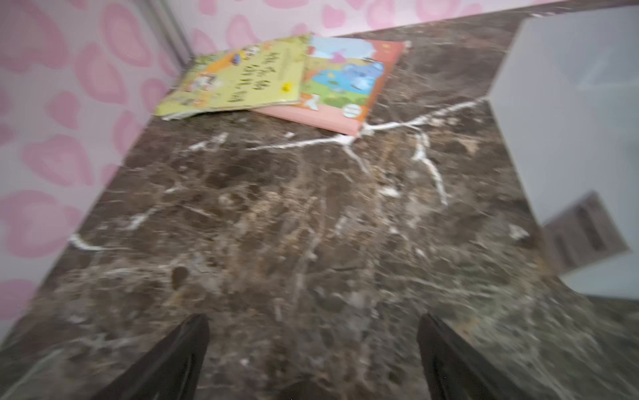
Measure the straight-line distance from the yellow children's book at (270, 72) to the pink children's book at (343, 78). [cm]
9.4 centimetres

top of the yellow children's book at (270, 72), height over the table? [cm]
1.6 centimetres

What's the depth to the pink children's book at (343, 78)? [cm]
24.2 centimetres

